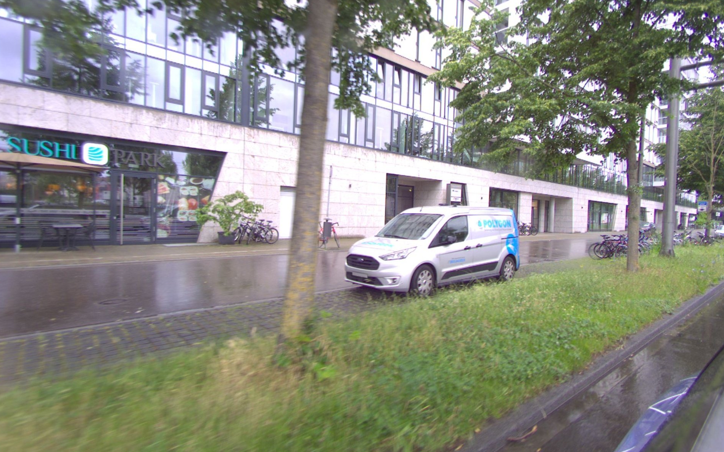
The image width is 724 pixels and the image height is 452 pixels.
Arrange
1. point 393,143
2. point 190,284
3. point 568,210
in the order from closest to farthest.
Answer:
1. point 190,284
2. point 393,143
3. point 568,210

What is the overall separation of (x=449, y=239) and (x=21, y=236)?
13.2 meters

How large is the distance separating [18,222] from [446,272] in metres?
11.9

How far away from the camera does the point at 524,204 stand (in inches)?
1312

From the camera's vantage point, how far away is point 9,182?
1166cm

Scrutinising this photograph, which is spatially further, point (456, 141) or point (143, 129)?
point (143, 129)

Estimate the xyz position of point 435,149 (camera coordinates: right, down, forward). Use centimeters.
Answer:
(508, -509, 2626)

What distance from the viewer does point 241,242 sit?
15898mm

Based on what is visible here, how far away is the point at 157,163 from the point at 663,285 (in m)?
15.5

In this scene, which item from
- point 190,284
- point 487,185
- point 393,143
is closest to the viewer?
point 190,284

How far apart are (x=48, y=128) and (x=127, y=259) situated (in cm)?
547

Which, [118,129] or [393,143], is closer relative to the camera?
[118,129]

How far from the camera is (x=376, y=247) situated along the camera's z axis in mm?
7269

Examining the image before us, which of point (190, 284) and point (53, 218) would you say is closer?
point (190, 284)

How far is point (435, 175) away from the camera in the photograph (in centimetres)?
2472

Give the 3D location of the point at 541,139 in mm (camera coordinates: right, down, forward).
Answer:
(4486, -2093, 9533)

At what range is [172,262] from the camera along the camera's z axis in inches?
409

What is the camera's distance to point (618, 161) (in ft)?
32.2

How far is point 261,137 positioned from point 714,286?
51.5ft

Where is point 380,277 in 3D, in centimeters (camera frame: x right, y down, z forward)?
(34, 91, 690)

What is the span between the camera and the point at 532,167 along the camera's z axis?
478 inches

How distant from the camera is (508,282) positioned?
7.30 metres

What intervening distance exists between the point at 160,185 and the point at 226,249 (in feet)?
12.8
